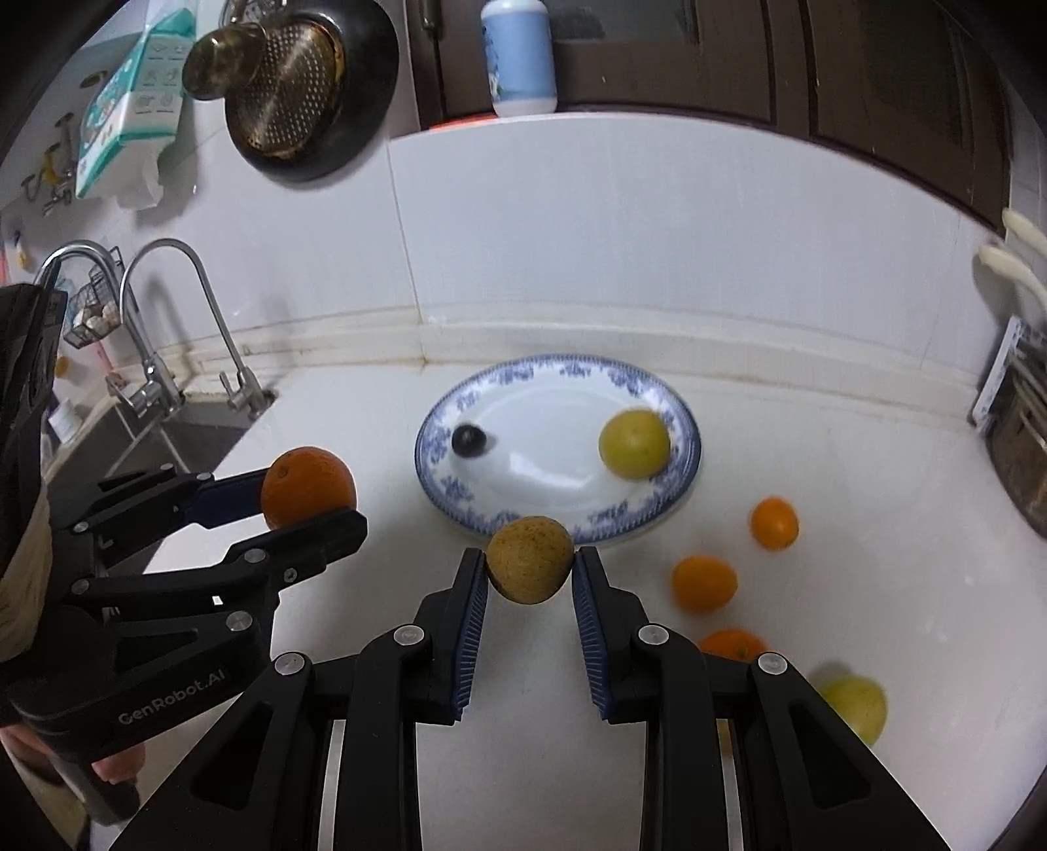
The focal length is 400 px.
Query: Drawing a vertical divider line midway between the speckled tan fruit near (532, 550) and the orange near (307, 483), which side of it is the speckled tan fruit near (532, 550) on, left or right? Format: JSON
Result: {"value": "right"}
Query: If this image were shown on a transparent display and viewed from its front, is the orange near (307, 483) to the left or right of the speckled tan fruit near (532, 550)? Format: JSON
Result: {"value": "left"}
